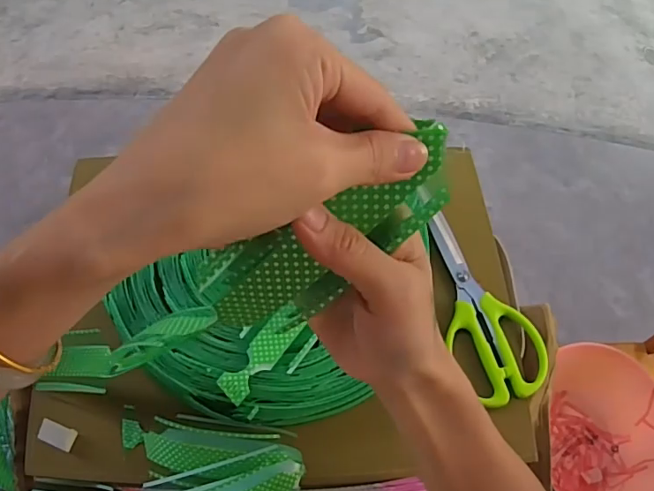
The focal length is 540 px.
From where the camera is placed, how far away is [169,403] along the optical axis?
0.427m

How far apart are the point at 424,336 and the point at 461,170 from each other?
0.381 m

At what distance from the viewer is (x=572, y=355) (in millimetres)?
688

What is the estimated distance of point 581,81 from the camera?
1.498m

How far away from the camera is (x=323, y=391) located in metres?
0.398

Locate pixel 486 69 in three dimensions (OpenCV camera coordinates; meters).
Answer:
(0.464, -0.509, 1.466)

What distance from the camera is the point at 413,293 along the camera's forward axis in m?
0.214

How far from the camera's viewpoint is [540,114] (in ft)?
4.541

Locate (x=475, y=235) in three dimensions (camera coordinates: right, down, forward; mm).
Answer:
(151, -11, 536)

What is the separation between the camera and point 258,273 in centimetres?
23.0

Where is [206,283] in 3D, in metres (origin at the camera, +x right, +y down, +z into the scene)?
(-0.052, 0.016, 0.233)

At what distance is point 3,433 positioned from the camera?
16.46 inches

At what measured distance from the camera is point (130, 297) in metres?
0.420
